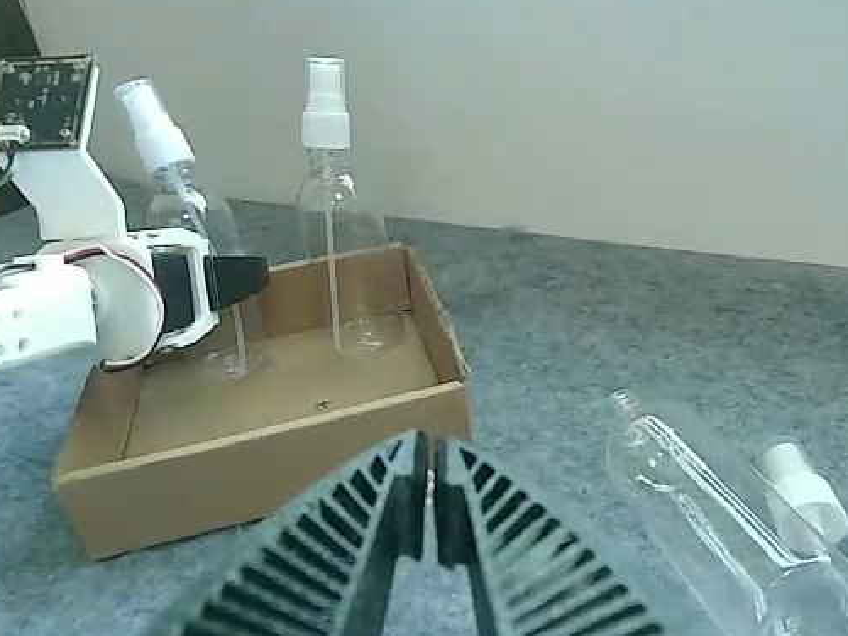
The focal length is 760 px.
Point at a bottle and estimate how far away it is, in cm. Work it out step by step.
Position in the image: (342, 229)
Opposite edges: (308, 101), (381, 347)
Size in the image = √((381 - 308)² + (347 - 101)²) = 257 px
Physical size ≈ 13.0 cm
Depth = focal length × physical size / size in the image = 760 × 13.0 / 257 = 38.4 cm
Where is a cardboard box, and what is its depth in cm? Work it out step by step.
Position in the image: (173, 452)
Opposite edges: (53, 476), (449, 322)
Size in the image = √((449 - 53)² + (476 - 322)²) = 425 px
Physical size ≈ 16.3 cm
Depth = focal length × physical size / size in the image = 760 × 16.3 / 425 = 29.1 cm
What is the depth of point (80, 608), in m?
0.269
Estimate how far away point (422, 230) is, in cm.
53.0
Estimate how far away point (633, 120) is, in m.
0.444
